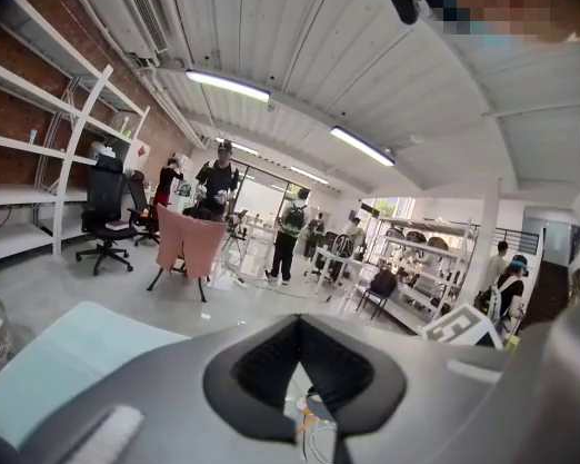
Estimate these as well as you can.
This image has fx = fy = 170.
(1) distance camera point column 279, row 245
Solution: 2.71 metres
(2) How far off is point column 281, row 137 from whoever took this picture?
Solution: 3.68 metres
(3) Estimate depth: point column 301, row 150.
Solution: 4.03 metres
